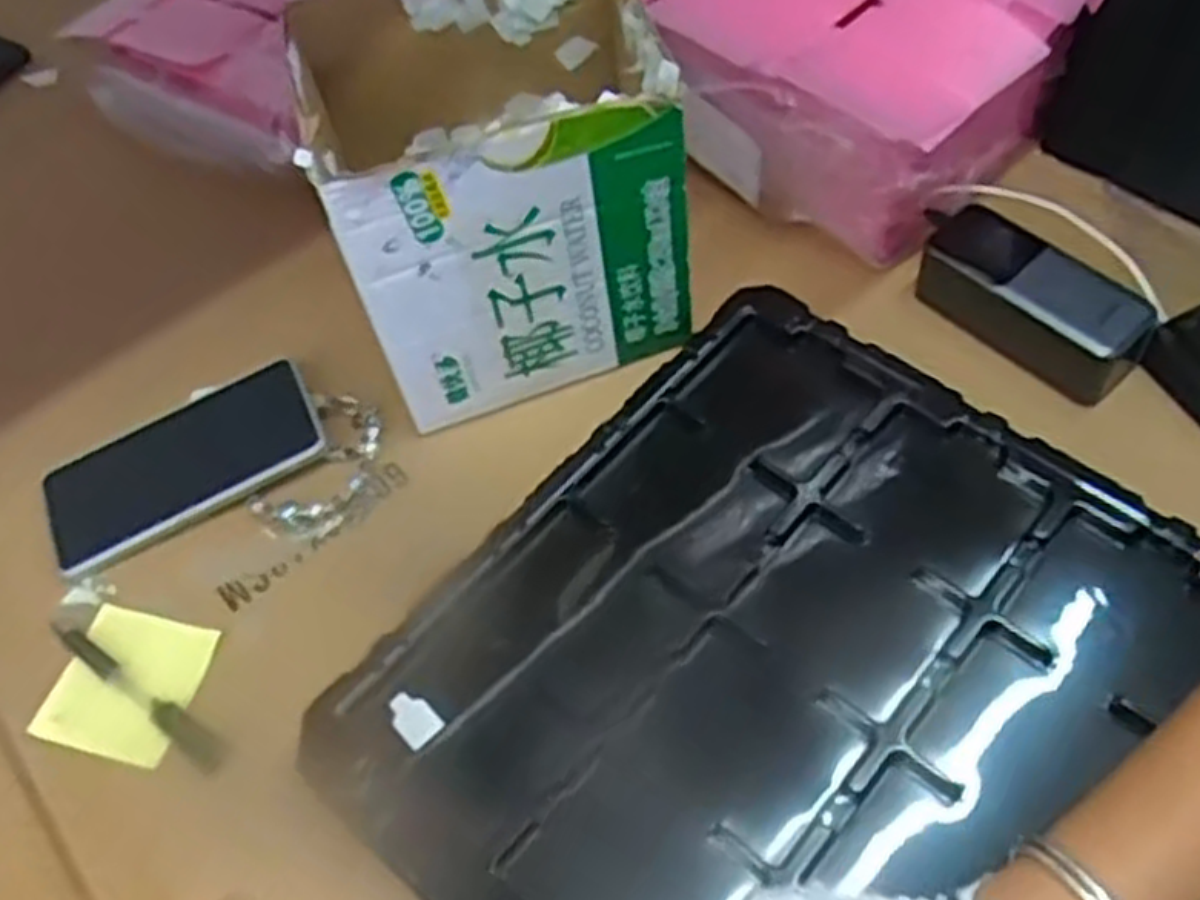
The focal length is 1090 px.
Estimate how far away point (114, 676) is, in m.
0.578
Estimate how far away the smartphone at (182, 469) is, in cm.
65.2
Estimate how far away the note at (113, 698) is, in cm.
58.7
